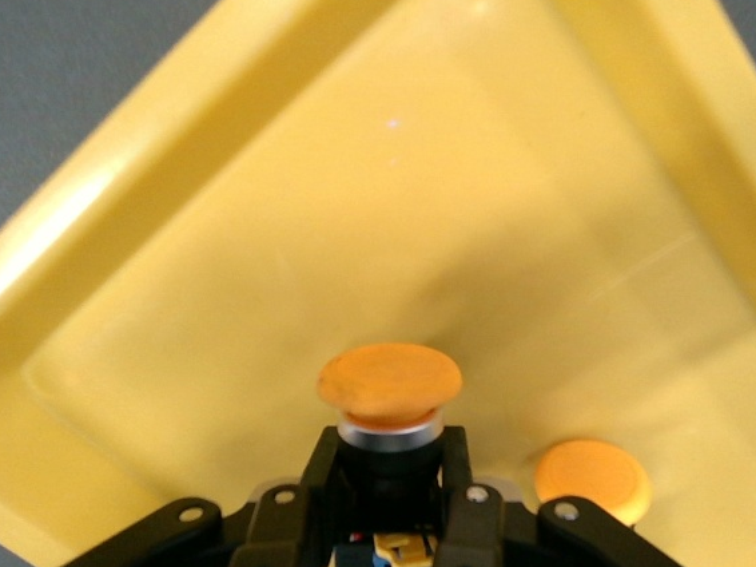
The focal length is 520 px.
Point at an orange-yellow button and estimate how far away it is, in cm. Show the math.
Pixel: (388, 380)
Opposite edges: (317, 386), (461, 386)
Size in the image = 461 - 317 = 144 px
Real size ~ 3.9 cm
Distance from the camera = focal length * real size / size in the image = 520 * 3.9 / 144 = 14.1 cm
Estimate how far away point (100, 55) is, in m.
0.152
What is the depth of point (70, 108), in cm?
15.7
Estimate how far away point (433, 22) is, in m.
0.152
